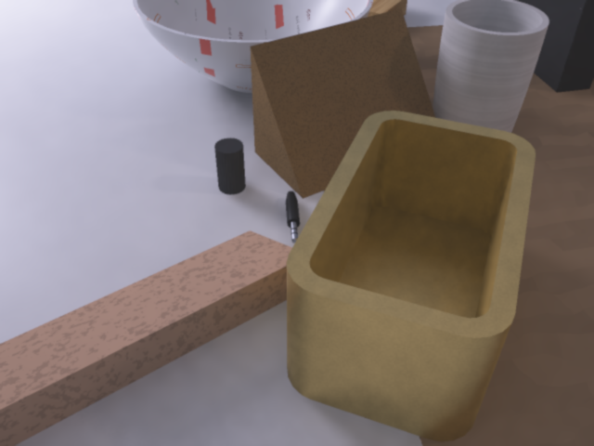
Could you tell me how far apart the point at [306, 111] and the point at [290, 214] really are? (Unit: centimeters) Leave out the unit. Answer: 6.4
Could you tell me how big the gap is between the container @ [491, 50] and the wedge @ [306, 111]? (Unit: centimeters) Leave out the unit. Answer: 0.6
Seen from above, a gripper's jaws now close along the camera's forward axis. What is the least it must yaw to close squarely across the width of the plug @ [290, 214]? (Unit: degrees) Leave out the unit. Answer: 86
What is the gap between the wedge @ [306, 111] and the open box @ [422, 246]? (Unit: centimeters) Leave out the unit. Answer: 2.8
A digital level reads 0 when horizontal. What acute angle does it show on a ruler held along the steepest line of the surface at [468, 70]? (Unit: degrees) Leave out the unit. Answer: 88
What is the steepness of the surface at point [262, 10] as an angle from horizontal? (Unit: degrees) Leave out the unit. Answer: 46
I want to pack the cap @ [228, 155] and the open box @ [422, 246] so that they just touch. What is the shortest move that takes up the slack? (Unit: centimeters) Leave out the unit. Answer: 6.8
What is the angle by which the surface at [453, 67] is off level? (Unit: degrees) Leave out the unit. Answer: 88
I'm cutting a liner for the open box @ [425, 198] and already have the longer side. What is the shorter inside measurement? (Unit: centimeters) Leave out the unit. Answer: 6.2
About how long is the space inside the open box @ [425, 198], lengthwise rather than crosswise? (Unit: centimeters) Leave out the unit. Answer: 11.3
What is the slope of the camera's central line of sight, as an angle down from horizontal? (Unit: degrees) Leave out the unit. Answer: 40
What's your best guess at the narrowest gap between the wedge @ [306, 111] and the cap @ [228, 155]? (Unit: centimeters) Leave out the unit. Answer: 2.0
